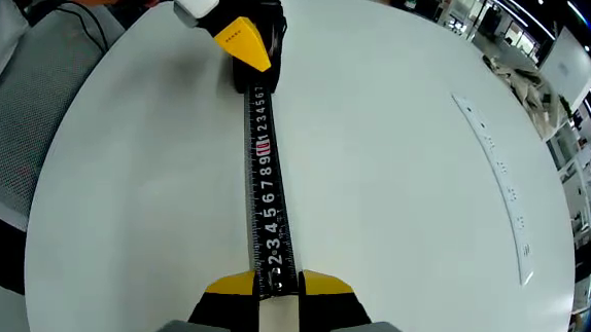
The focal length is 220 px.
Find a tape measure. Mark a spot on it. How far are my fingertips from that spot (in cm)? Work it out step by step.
Where the fingertips would meet: pixel (287, 269), depth ≈ 12.5 cm
Tape measure: pixel (275, 270), depth ≈ 11.2 cm
Ahead = object depth - fingertip depth = 11.2 - 12.5 = -1.3 cm
Right of the fingertips ≈ -0.7 cm
Down from the fingertips ≈ -0.6 cm
Distance = sqrt(ahead^2 + right^2 + down^2) = sqrt((-1.3)^2 + (-0.7)^2 + (-0.6)^2) = 1.6 cm
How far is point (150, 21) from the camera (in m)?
0.319
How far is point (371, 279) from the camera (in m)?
0.128
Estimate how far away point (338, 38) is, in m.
0.283
